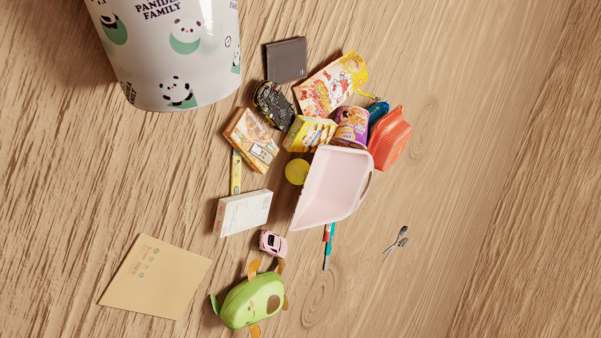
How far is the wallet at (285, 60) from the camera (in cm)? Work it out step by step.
Opposite edges: (285, 39), (285, 84)
Real span across the line of sight: about 9.8 cm
Span in the image = 84 - 39 = 45 px
Focal length: about 430 px
Distance = focal length * real span / span in the image = 430 * 9.8 / 45 = 93.6 cm
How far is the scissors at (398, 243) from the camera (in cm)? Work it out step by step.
Opposite edges: (408, 228), (383, 260)
Real span across the line of sight: about 16.1 cm
Span in the image = sqrt((408 - 383)^2 + (260 - 228)^2) = 41 px
Distance = focal length * real span / span in the image = 430 * 16.1 / 41 = 168.9 cm
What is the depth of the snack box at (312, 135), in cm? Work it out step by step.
Opposite edges: (281, 144), (337, 124)
Real span across the line of sight: about 14.6 cm
Span in the image = sqrt((337 - 281)^2 + (144 - 124)^2) = 59 px
Distance = focal length * real span / span in the image = 430 * 14.6 / 59 = 106.4 cm
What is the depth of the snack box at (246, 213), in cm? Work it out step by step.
Opposite edges: (213, 233), (272, 192)
Real span across the line of sight: about 16.3 cm
Span in the image = sqrt((272 - 213)^2 + (233 - 192)^2) = 72 px
Distance = focal length * real span / span in the image = 430 * 16.3 / 72 = 97.3 cm
